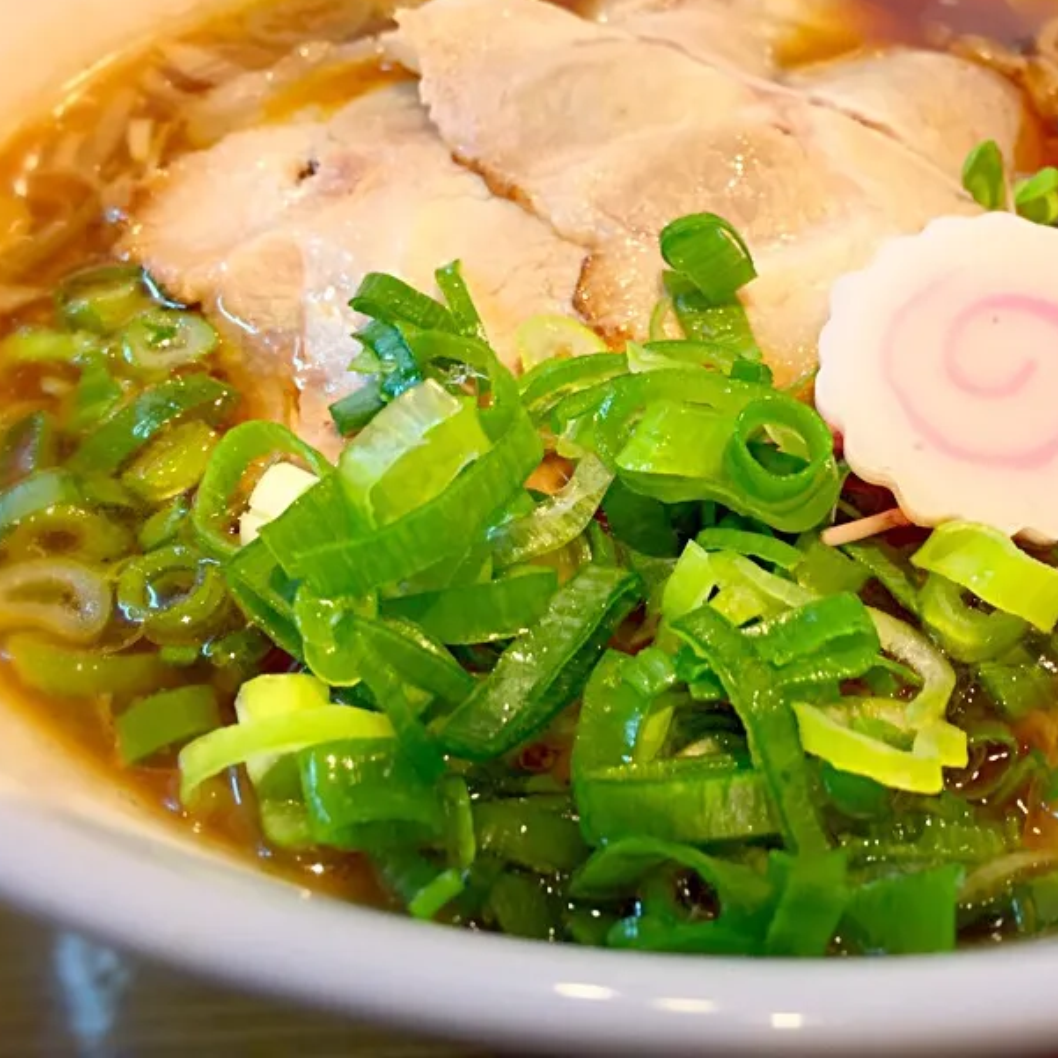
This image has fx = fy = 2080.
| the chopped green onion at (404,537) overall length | 1 inch. |
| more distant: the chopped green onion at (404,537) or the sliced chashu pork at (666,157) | The sliced chashu pork. |
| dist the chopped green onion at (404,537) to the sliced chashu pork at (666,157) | 3 inches. |
